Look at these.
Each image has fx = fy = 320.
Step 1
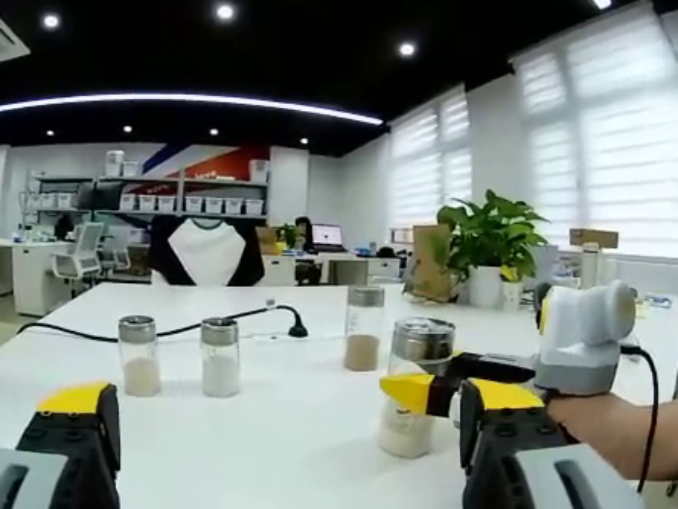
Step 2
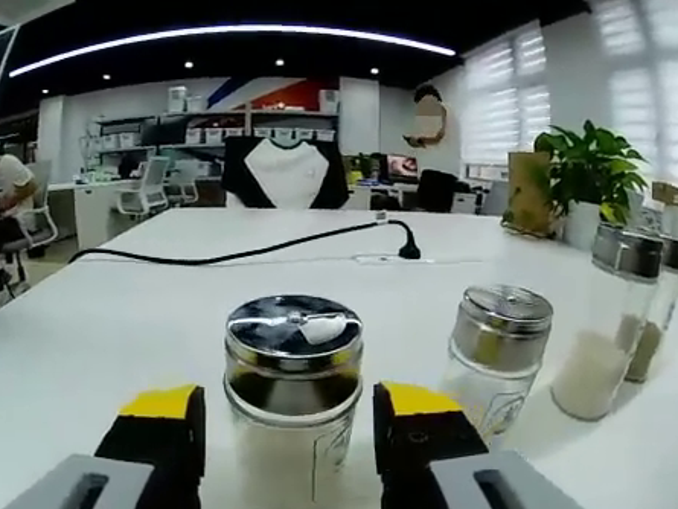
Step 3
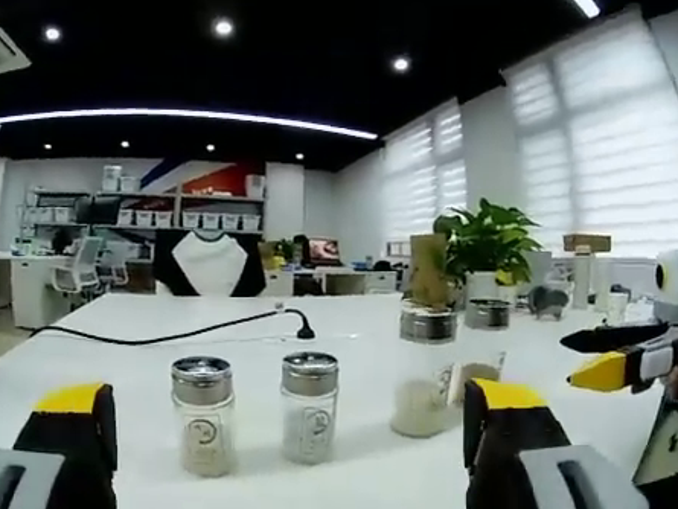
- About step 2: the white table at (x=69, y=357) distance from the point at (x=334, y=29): 3.94 m
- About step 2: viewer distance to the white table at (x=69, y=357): 0.17 m
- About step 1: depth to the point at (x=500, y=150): 2.60 m
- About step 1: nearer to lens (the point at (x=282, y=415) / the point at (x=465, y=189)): The point at (x=282, y=415)
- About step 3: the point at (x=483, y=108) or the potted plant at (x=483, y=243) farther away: The point at (x=483, y=108)
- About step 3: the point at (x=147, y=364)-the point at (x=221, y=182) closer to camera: The point at (x=147, y=364)
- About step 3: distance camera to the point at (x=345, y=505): 0.17 m
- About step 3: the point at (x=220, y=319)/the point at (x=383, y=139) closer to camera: The point at (x=220, y=319)
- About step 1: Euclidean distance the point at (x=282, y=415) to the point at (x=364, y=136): 5.10 m
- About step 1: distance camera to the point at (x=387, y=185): 4.46 m
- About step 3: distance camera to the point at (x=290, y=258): 3.38 m
